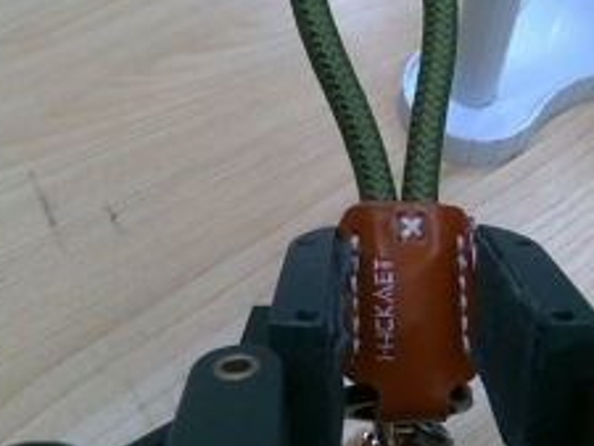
Question: What's the depth of the point at [96, 170] in this frame, in cm?
Answer: Close to 23.8cm.

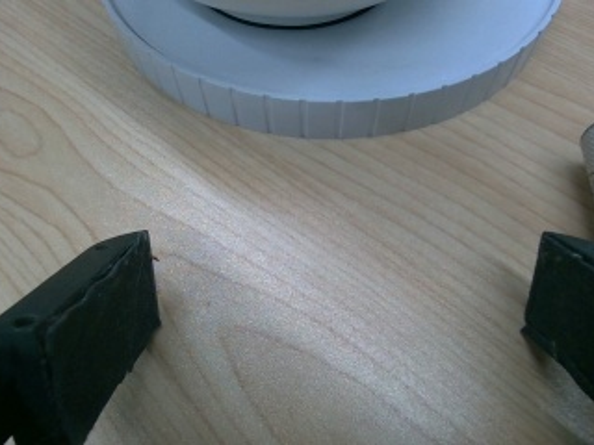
Question: What's the depth of the point at [439, 317] in this frame, in cm?
Answer: Close to 9.5cm.

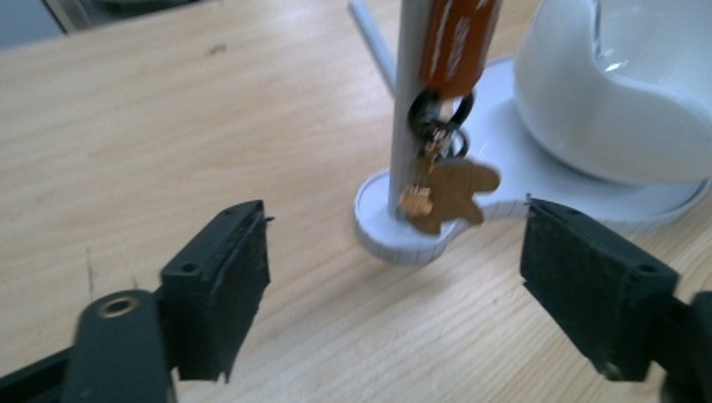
Question: What's the depth of the point at [561, 334] in this frame, in cm?
Answer: Close to 17.7cm.

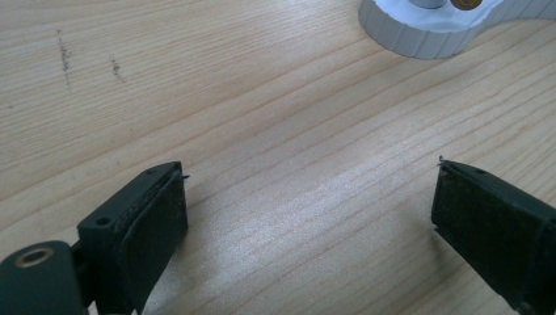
Question: What's the depth of the point at [134, 142] in this frame, in cm?
Answer: Close to 11.4cm.

